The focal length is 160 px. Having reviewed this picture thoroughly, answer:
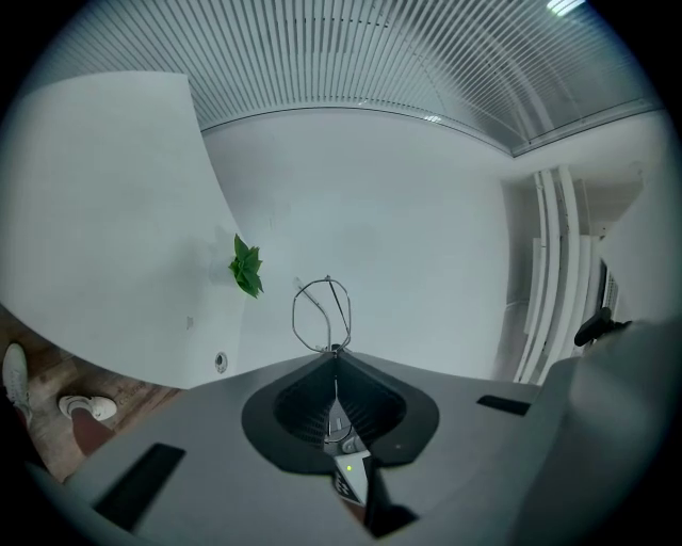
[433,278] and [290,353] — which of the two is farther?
[433,278]

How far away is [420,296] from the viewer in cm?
66.3

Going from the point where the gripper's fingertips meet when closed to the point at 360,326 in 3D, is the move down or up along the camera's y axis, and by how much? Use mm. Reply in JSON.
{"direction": "down", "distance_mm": 162}

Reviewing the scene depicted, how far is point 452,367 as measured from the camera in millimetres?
602

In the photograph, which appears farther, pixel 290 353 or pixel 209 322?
pixel 290 353

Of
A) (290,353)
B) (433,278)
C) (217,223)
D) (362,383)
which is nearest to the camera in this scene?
(362,383)

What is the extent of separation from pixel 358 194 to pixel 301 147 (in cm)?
31.7

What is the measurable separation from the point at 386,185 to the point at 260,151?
55.2 cm

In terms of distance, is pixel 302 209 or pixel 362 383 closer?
pixel 362 383

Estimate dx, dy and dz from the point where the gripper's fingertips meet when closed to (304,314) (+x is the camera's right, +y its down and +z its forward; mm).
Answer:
(-157, 110, 503)

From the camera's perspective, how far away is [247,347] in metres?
0.531

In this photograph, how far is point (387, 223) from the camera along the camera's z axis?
0.705m

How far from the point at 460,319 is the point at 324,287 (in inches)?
26.10

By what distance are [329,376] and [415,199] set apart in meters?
0.833

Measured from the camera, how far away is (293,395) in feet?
0.227

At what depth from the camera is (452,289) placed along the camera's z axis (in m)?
0.679

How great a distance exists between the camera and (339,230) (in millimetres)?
692

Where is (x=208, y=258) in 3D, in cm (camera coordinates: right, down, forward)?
(-39.9, -4.2, 40.0)

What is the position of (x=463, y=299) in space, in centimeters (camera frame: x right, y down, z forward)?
(59.0, 13.0, 67.4)

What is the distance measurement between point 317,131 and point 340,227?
1.307 feet

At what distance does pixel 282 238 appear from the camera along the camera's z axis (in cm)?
67.8

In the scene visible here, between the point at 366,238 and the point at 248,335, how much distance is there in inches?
24.62

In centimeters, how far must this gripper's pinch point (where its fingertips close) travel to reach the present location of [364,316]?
54.0

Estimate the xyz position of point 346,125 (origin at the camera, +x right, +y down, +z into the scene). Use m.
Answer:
(0.018, -0.549, 0.476)

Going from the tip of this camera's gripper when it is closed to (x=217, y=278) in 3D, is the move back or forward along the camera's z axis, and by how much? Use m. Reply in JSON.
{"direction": "forward", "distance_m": 0.326}

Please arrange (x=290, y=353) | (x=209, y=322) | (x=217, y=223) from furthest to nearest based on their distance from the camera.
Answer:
(x=290, y=353)
(x=217, y=223)
(x=209, y=322)

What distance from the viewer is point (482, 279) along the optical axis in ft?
2.309
